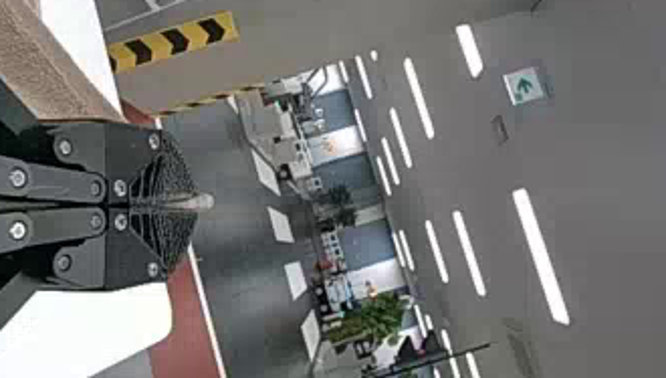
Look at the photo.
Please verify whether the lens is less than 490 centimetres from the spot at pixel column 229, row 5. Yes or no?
Yes
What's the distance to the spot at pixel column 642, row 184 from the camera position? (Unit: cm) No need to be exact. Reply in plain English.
Looking through the camera, the spot at pixel column 642, row 184 is about 238 centimetres away.
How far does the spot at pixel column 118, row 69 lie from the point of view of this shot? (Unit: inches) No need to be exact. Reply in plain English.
The spot at pixel column 118, row 69 appears at a camera distance of 89 inches.
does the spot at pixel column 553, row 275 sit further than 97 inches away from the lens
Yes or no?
Yes
